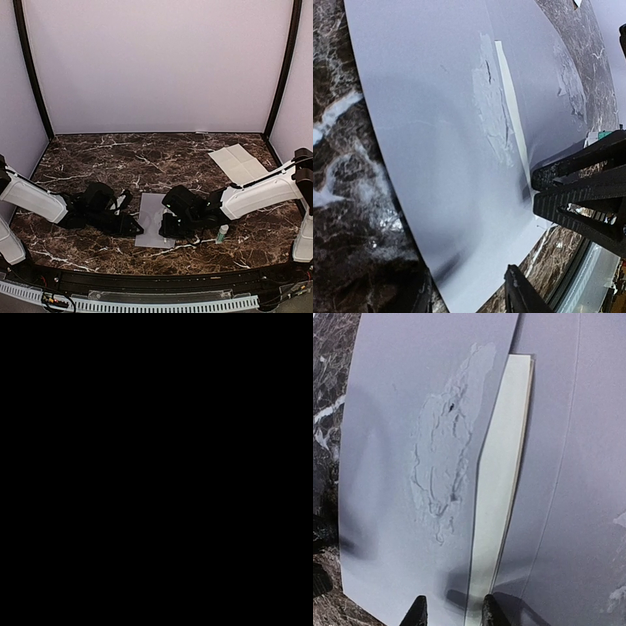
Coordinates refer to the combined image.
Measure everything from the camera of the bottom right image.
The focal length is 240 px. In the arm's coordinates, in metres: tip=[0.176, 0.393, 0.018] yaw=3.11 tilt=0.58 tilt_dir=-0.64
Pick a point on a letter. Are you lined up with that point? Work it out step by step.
Letter: pixel (499, 489)
Going straight down, the gripper lands at: (462, 597)
Offset right in the image ≈ 0.015 m
Offset up in the image ≈ 0.051 m
Image right, in the arm's axes = (cos(yaw), sin(yaw)) = (cos(3.11), sin(3.11)) = (-1.000, 0.032)
Image up, in the arm's axes = (-sin(yaw), cos(yaw)) = (-0.032, -1.000)
Move = offset right * image right + offset up * image up = 0.015 * (-1.000, 0.032) + 0.051 * (-0.032, -1.000) = (-0.017, -0.051) m
Goal = tip + move = (0.176, 0.393) + (-0.017, -0.051) = (0.159, 0.342) m
Length of the move = sqrt((-0.017)^2 + (-0.051)^2) = 0.054 m
Lined up (within 0.02 m)? 0.054 >= 0.02, so no
